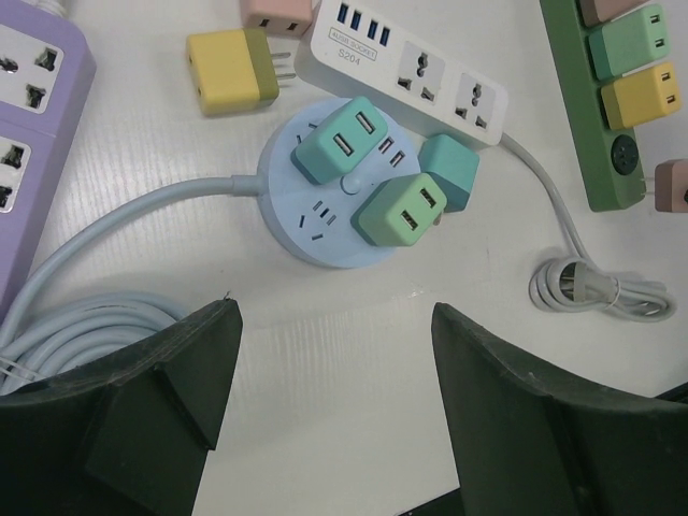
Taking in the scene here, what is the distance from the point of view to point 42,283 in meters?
0.21

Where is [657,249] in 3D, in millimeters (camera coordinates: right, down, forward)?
(337, -13, 454)

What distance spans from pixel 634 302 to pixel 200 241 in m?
0.39

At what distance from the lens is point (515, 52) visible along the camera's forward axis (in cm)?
35.9

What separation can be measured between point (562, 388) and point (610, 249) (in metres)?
0.41

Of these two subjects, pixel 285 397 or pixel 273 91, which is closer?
pixel 273 91

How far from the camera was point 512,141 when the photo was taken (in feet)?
1.15

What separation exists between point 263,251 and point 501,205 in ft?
0.68

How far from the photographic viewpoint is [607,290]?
354 mm

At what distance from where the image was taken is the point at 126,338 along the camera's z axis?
0.21 m

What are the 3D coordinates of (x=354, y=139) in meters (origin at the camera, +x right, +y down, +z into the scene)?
(0.003, -0.063, 0.216)

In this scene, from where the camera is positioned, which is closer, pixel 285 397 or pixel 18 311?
pixel 18 311

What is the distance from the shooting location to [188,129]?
0.827ft

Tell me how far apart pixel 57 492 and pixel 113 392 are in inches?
0.60

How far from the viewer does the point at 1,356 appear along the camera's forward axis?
0.19 m

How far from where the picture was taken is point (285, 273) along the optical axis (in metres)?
0.28

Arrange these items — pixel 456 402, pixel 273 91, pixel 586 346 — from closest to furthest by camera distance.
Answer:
pixel 456 402, pixel 273 91, pixel 586 346

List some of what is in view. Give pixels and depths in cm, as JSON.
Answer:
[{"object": "white power strip", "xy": [414, 81], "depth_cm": 28.1}, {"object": "loose yellow plug", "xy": [231, 72], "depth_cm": 23.5}, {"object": "blue round socket hub", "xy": [339, 220], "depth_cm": 26.3}, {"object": "teal plug", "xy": [450, 171], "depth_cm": 30.1}, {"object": "purple strip", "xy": [32, 97], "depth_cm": 19.8}]
